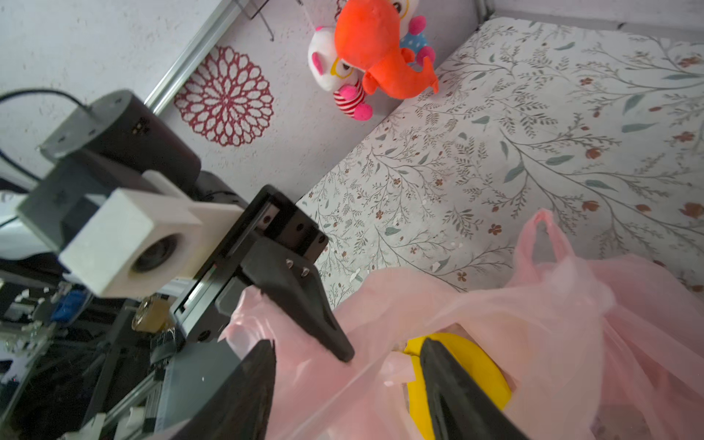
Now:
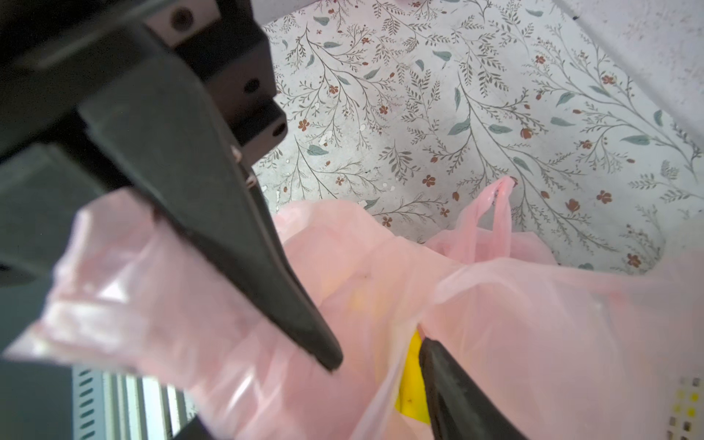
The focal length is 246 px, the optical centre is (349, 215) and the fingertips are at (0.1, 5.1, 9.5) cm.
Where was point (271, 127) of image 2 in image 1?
[316, 240]
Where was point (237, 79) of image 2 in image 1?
[293, 227]
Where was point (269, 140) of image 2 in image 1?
[318, 246]
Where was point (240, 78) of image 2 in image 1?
[294, 226]
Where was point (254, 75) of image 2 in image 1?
[299, 222]
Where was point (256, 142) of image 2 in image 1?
[310, 250]
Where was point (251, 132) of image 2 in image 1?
[306, 247]
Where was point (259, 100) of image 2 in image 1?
[305, 231]
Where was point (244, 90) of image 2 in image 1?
[296, 230]
